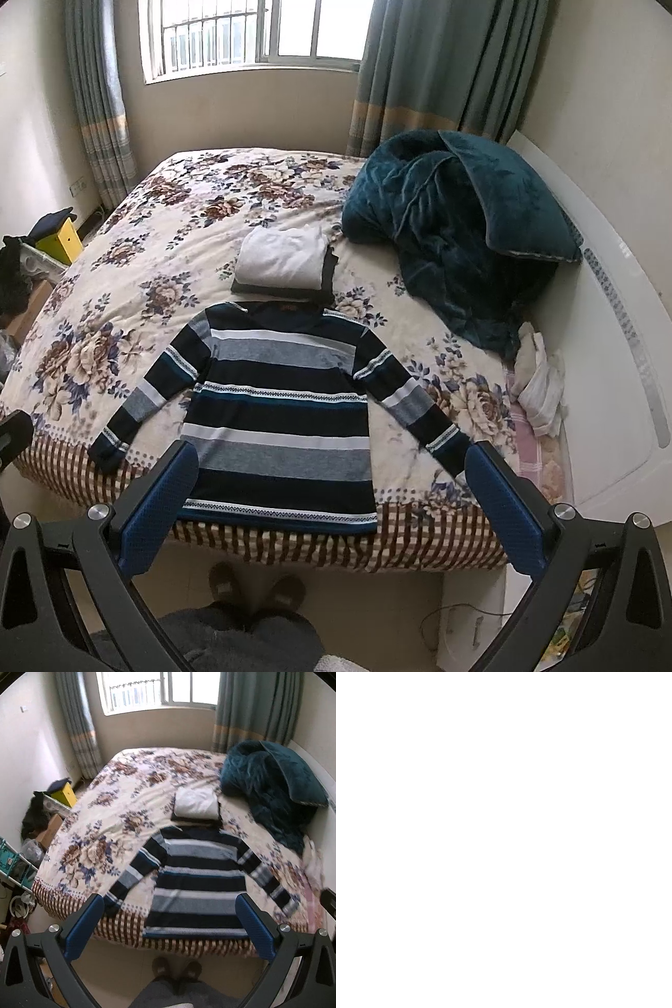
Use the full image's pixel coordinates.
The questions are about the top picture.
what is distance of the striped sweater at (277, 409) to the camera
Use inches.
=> roughly 26.2in
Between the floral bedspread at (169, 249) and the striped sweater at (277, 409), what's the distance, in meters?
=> roughly 0.680m
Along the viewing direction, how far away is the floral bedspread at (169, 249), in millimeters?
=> roughly 932mm
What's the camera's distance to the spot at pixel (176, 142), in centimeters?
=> roughly 153.1cm
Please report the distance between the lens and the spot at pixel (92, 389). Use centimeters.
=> roughly 62.2cm
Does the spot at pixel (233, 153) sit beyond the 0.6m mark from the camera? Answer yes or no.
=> yes
